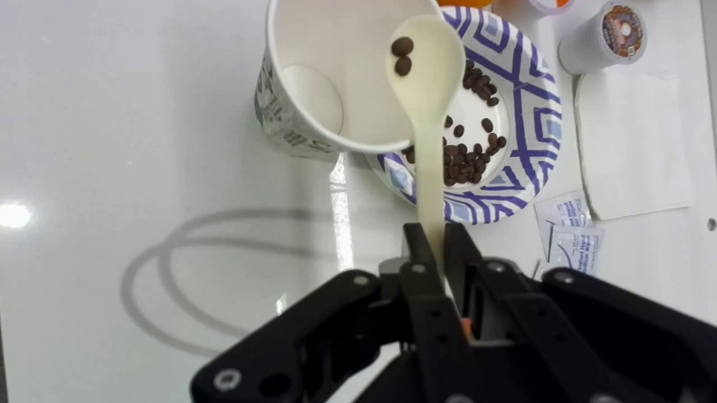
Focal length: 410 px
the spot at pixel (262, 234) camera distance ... 0.27 m
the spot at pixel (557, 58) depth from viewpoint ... 0.35 m
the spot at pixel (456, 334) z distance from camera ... 0.09 m
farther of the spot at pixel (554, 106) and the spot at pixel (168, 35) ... the spot at pixel (554, 106)
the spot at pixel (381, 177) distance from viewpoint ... 0.28 m
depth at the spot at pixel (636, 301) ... 0.11 m
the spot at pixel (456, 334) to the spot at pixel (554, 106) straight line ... 0.26 m
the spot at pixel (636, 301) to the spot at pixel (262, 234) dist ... 0.21 m
